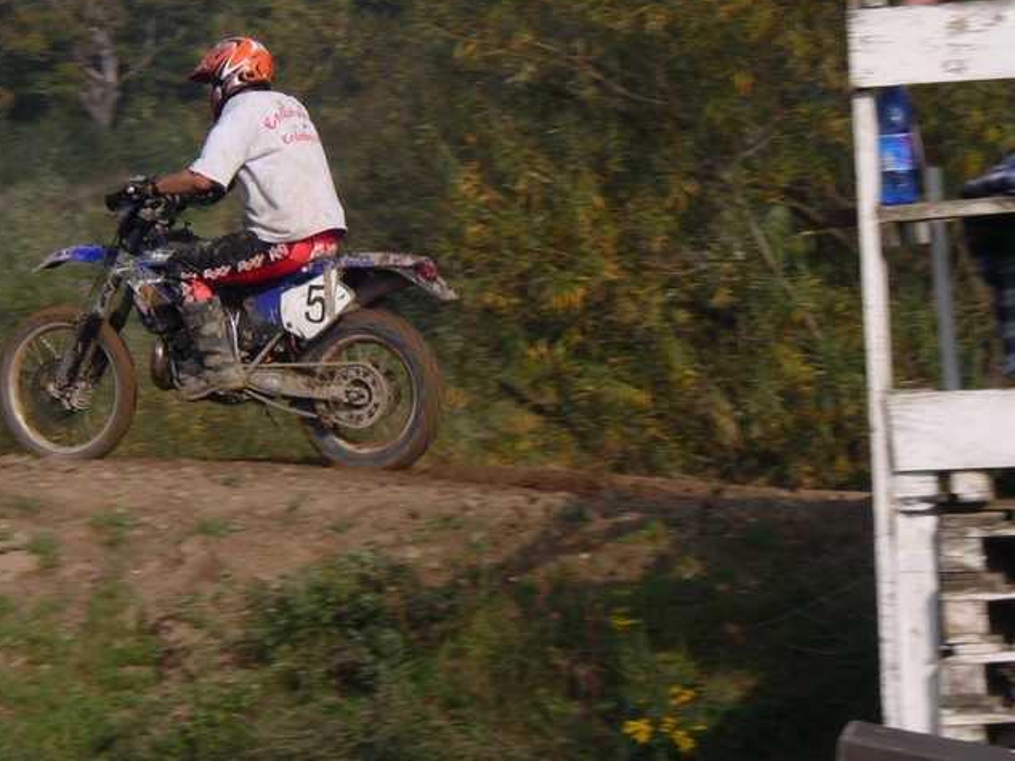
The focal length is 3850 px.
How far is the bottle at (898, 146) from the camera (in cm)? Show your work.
Edge pixels: (896, 87), (901, 204)
Actual span ≈ 26.2 cm
Apparent span = √((901 − 896)² + (204 − 87)²) = 117 px
Distance = focal length × actual span ÷ apparent span = 3850 × 26.2 ÷ 117 = 862.1 cm
